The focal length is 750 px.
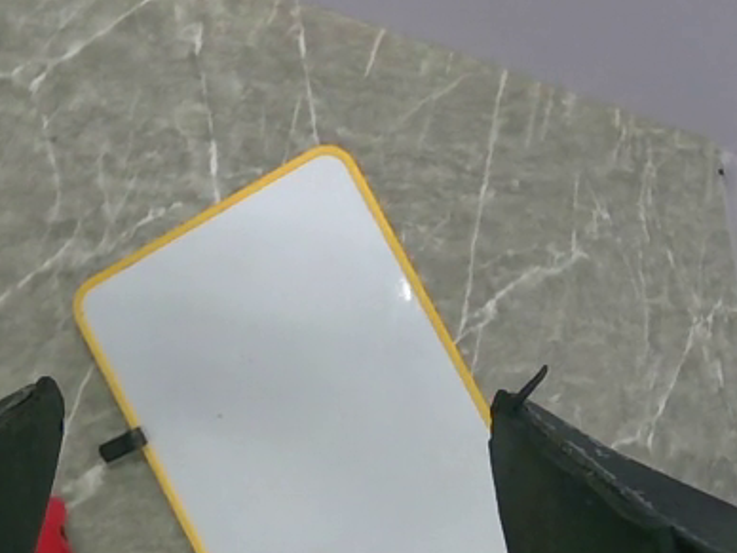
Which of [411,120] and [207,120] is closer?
[207,120]

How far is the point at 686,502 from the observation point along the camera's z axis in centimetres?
9.1

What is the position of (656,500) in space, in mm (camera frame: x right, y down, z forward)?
(35, 27, 92)

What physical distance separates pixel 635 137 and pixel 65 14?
627 millimetres

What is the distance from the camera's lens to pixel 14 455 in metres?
0.120

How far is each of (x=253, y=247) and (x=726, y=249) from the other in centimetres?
65.5

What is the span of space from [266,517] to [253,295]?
0.472 feet

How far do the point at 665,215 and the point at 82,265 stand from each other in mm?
645

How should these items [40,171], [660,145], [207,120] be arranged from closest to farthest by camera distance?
[40,171] < [207,120] < [660,145]

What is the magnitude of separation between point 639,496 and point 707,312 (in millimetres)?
833

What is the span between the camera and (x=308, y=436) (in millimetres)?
469

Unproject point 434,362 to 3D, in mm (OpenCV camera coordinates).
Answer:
(40, 53, 463)

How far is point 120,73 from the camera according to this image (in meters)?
0.581

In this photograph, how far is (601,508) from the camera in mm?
97

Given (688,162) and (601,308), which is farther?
(688,162)

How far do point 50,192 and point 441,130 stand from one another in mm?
376

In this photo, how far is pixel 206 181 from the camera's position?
0.589 m

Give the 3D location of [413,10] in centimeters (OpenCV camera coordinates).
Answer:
(4.1, -25.3, 72.7)

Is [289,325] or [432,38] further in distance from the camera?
[432,38]

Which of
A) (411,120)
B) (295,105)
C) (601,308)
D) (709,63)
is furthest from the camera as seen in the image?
(709,63)

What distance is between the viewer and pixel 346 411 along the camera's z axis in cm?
46.8

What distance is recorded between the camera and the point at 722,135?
0.958 metres

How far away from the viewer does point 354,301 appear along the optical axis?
469mm
